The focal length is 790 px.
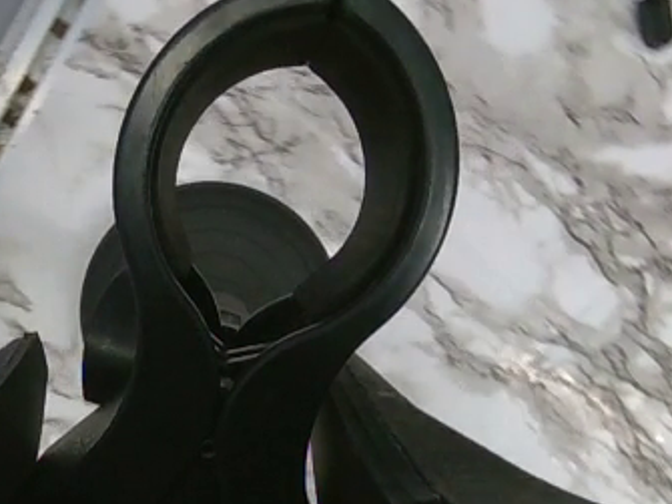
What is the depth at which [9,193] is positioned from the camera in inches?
13.14

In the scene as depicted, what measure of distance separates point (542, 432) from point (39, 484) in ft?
0.903

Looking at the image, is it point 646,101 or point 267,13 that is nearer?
point 267,13

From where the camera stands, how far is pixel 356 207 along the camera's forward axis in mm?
347

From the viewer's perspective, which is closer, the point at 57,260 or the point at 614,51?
the point at 57,260

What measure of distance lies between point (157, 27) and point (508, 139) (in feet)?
0.530

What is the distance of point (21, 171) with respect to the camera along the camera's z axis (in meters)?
0.335

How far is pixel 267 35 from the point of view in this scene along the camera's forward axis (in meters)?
0.110

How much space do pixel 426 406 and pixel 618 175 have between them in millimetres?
129

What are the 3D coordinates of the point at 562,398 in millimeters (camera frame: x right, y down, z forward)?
(95, 63, 352)

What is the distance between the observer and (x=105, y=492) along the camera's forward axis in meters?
0.111

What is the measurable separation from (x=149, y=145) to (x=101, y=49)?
263 mm

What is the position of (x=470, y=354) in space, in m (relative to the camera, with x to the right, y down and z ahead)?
(0.056, 0.044, 0.349)

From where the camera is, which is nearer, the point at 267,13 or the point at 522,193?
the point at 267,13

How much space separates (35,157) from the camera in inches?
13.21

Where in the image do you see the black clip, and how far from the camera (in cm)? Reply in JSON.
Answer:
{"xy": [285, 153], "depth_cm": 34.5}

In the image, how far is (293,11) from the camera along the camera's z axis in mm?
108

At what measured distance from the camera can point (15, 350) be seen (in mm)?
129
